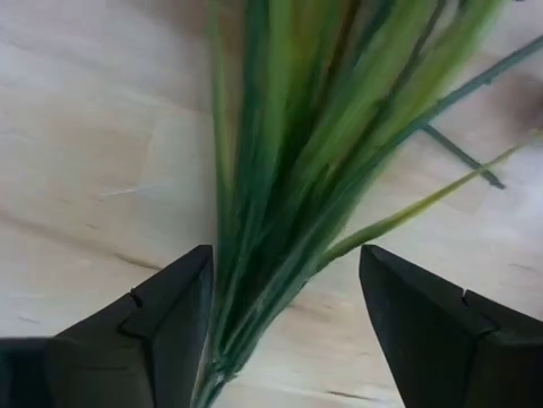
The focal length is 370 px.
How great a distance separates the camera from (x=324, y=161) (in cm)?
9.1

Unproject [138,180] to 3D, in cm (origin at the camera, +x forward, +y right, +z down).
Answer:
(10.0, -3.7, -0.6)

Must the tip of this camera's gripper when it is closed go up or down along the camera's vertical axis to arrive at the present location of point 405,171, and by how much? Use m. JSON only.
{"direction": "up", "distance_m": 0.027}

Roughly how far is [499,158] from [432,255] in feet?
0.12

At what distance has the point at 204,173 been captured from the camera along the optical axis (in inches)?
4.00

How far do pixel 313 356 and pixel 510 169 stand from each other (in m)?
0.09

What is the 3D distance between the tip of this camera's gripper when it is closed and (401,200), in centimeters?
3.7

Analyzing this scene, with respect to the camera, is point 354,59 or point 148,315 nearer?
point 148,315

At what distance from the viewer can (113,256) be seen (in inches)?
4.29

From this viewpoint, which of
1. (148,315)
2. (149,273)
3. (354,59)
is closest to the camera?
(148,315)

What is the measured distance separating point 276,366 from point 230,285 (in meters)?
0.05

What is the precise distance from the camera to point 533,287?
135mm

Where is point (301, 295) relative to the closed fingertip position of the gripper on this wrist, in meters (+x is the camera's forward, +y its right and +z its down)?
(0.013, 0.003, 0.013)

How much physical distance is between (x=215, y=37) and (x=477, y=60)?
6.9 cm

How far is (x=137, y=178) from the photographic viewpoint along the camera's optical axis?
0.328ft

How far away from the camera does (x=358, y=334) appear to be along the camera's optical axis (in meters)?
0.13

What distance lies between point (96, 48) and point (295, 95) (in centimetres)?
4.9

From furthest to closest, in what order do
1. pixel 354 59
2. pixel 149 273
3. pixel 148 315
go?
1. pixel 149 273
2. pixel 354 59
3. pixel 148 315

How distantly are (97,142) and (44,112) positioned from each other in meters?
0.01

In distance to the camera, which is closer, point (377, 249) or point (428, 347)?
point (428, 347)

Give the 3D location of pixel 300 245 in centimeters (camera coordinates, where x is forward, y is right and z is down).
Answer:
(9.7, 0.7, 1.1)

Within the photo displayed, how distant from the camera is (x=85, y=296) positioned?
0.372ft

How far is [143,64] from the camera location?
88 mm

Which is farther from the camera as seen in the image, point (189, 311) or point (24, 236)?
point (24, 236)

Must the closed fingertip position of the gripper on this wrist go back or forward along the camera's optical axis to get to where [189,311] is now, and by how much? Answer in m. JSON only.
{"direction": "back", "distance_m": 0.029}

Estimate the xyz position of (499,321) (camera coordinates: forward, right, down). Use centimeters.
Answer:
(6.2, 3.8, 1.9)

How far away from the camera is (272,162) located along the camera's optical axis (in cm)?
9.1
